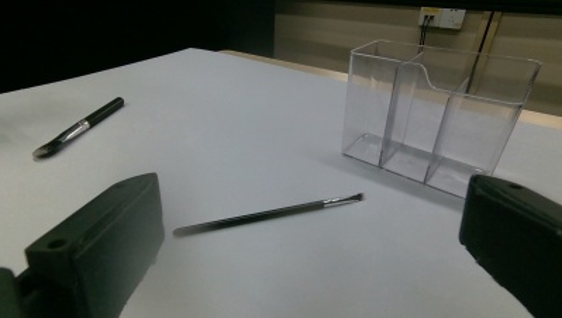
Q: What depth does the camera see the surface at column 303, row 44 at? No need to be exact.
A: 172 cm, roughly.
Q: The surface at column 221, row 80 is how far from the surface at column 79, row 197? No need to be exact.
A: About 30 cm.
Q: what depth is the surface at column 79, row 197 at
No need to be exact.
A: Roughly 26 cm from the viewpoint.
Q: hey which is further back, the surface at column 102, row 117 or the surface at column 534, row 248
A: The surface at column 102, row 117 is the farther one.
